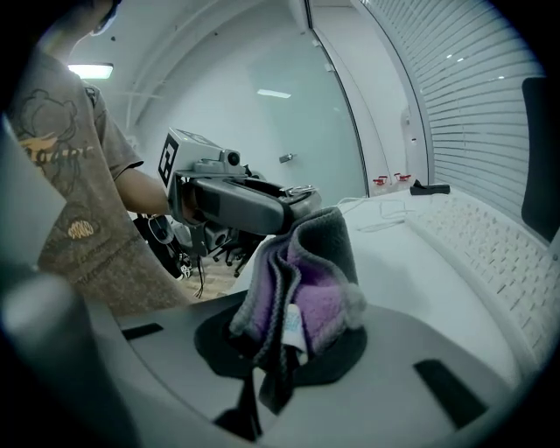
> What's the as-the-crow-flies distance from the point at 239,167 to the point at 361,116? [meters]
1.80 meters
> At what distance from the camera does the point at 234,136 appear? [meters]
1.56 meters
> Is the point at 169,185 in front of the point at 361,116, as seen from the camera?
Yes
